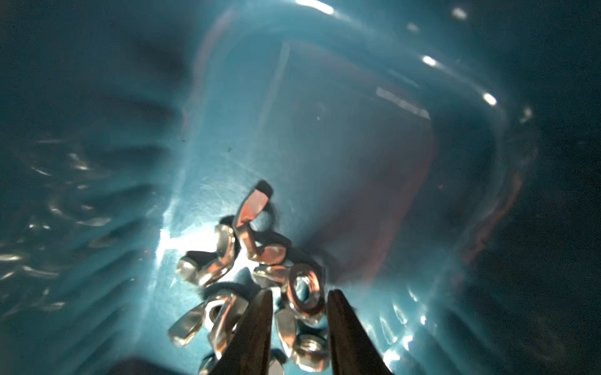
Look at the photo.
Query: how much left or right till im lined up with the shiny wing nut at <184, 330>
Result: 2.1 inches to the left
Query: Find the gripper-frame vertical offset from the pointing axis to the shiny wing nut at <184, 330>.
Result: 0.6 inches down
Query: camera to the shiny wing nut at <184, 330> distance pls
Result: 3.9 inches
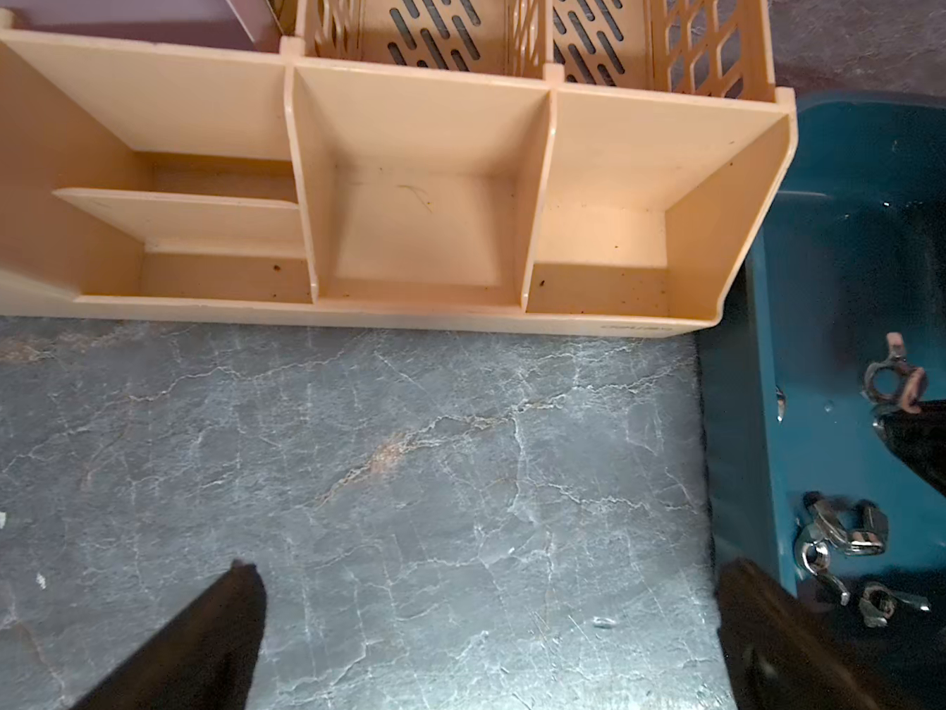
Query: Find the gripper-frame vertical offset from the pointing axis to the organiser at <507, 145>.
Result: 2.4 inches up
Query: camera to the organiser at <507, 145> distance pls
Result: 7.1 inches
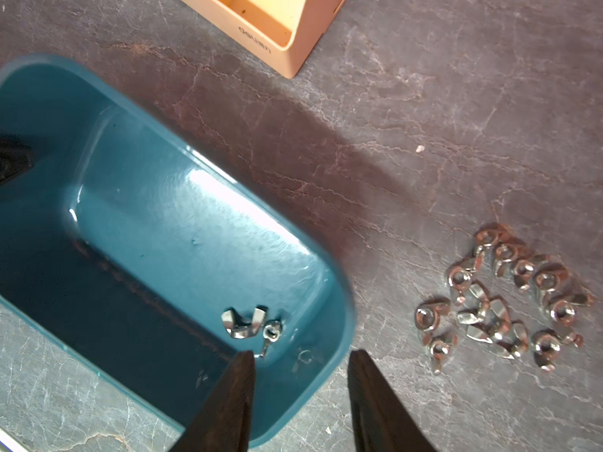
Query: Find the gripper-frame vertical offset from the pointing axis to the storage box at <277, 20>.
Result: 5.1 inches up
Query: camera to the storage box at <277, 20> distance pls
Result: 9.2 inches
